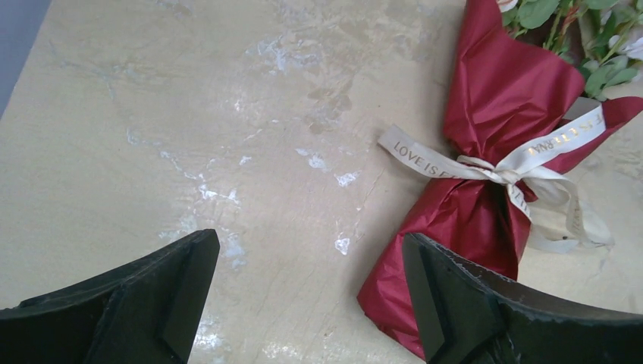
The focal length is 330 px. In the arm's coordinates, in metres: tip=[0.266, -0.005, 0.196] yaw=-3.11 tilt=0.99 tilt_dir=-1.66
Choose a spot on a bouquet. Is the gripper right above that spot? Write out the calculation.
Bouquet: at (530, 117)
Where the gripper would land: (282, 232)
Error right in the picture ≈ 0.243 m
Error up in the picture ≈ 0.119 m
Picture right, in the arm's axes = (cos(yaw), sin(yaw)) = (cos(-3.11), sin(-3.11)) = (-1.000, -0.032)
Picture up, in the arm's axes = (-sin(yaw), cos(yaw)) = (0.032, -1.000)
Move = error right * picture right + error up * picture up = 0.243 * (-1.000, -0.032) + 0.119 * (0.032, -1.000) = (-0.239, -0.127) m
Goal = tip + move = (0.266, -0.005) + (-0.239, -0.127) = (0.027, -0.132) m
Distance to move = sqrt((-0.239)^2 + (-0.127)^2) = 0.271 m
Lined up (within 0.02 m)? 0.271 >= 0.02, so no
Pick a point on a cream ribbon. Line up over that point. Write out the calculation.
Cream ribbon: at (554, 189)
Where the gripper would land: (282, 232)
Error right in the picture ≈ 0.262 m
Error up in the picture ≈ 0.045 m
Picture right, in the arm's axes = (cos(yaw), sin(yaw)) = (cos(-3.11), sin(-3.11)) = (-1.000, -0.032)
Picture up, in the arm's axes = (-sin(yaw), cos(yaw)) = (0.032, -1.000)
Move = error right * picture right + error up * picture up = 0.262 * (-1.000, -0.032) + 0.045 * (0.032, -1.000) = (-0.261, -0.053) m
Goal = tip + move = (0.266, -0.005) + (-0.261, -0.053) = (0.005, -0.058) m
Distance to move = sqrt((-0.261)^2 + (-0.053)^2) = 0.266 m
Lined up before the move (within 0.02 m)? 0.266 >= 0.02, so no
